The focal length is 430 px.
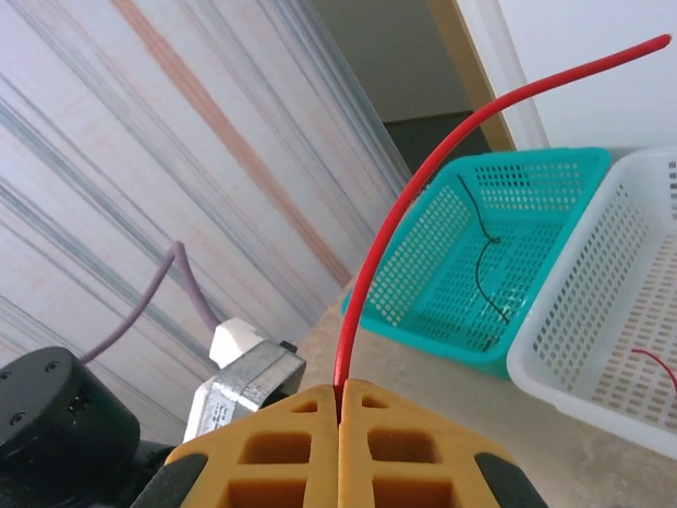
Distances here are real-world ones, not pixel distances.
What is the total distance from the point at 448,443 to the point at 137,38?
2.416 ft

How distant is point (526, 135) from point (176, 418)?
794 millimetres

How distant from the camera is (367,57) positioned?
2.92 metres

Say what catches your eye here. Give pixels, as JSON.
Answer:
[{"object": "red wire", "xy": [389, 221]}]

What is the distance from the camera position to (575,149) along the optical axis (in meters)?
0.58

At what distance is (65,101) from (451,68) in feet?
7.77

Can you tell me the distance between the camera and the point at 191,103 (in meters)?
0.69

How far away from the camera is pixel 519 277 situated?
0.61 m

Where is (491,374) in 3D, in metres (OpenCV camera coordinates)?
(0.185, 0.146, 0.520)

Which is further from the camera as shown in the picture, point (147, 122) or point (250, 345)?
point (147, 122)

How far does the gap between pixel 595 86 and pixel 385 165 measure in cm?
41.8

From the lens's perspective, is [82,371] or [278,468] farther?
[82,371]

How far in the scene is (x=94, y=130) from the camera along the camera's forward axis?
2.027 feet

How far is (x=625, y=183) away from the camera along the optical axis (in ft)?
1.69

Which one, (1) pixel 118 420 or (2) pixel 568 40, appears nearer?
(1) pixel 118 420

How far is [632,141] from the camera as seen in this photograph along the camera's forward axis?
638 millimetres

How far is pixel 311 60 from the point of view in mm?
802

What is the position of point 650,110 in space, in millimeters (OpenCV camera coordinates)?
(433, -199, 588)
